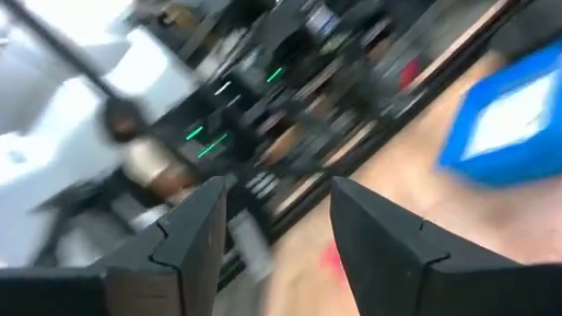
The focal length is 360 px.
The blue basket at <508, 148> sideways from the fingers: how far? 0.235m to the right
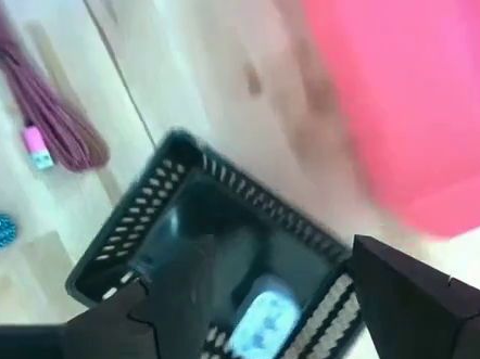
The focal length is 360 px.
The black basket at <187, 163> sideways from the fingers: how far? 0.056m to the left
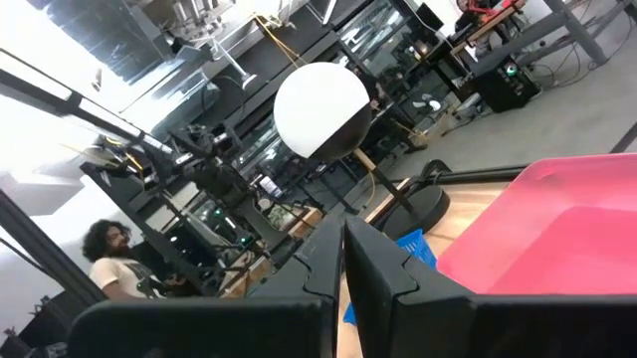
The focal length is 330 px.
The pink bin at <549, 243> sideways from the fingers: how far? 0.254m to the right
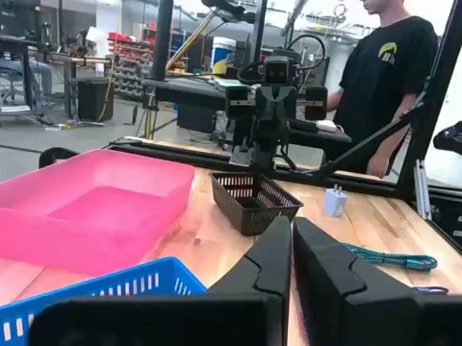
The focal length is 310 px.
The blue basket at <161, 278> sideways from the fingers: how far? 0.119m to the left
